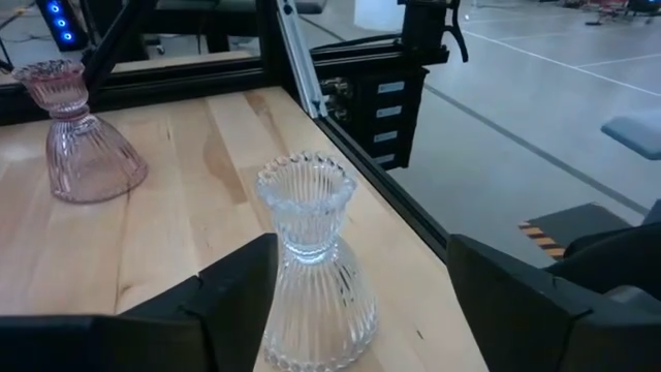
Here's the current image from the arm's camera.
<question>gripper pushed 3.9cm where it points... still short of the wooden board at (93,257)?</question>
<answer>yes</answer>
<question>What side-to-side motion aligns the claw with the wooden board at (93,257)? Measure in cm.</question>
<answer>left by 16.4cm</answer>
